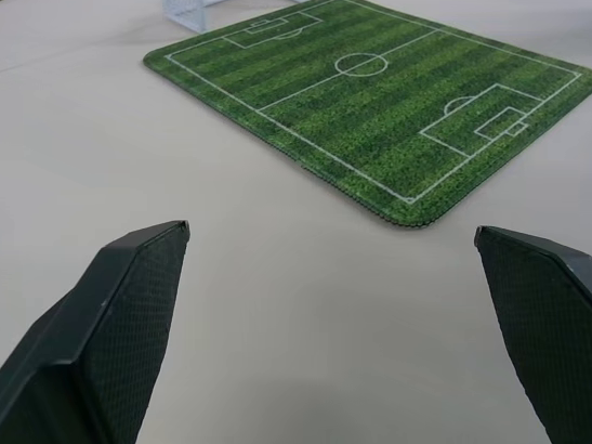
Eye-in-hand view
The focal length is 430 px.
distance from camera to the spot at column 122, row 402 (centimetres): 6.7
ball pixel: Ball not visible.
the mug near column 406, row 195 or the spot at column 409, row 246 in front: Not in frame.
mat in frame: True.
